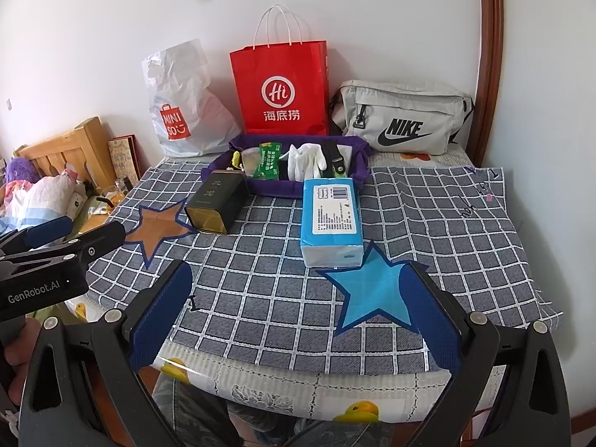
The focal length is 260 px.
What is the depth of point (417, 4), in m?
0.502
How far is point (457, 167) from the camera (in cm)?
54.0
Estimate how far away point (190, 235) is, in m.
0.454
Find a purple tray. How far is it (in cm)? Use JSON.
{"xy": [282, 187], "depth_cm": 50.3}
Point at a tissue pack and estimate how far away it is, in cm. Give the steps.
Pixel: (331, 220)
Edge pixels: (301, 223), (360, 222)
Apparent size = sqrt((360 - 301)**2 + (223 - 222)**2) = 59 px
True size ~ 8.8 cm
Depth = focal length * true size / apparent size = 260 * 8.8 / 59 = 38.8 cm
